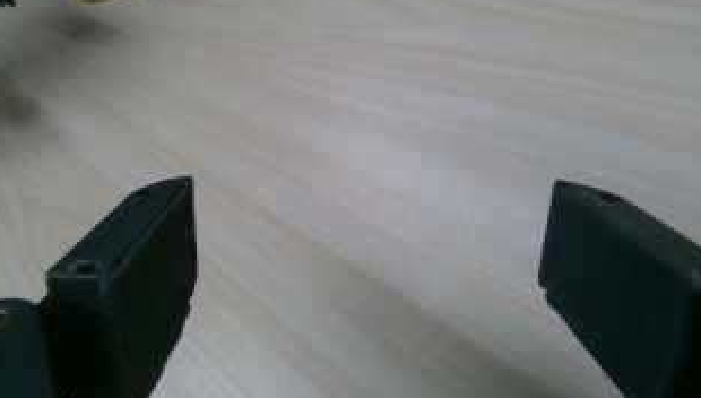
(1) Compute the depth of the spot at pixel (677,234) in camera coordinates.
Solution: About 3.0 inches
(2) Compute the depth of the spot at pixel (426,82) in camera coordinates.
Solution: About 7.4 inches
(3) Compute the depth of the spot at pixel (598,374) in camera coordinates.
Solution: About 4.8 inches
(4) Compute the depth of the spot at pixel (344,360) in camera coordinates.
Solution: About 5.7 inches
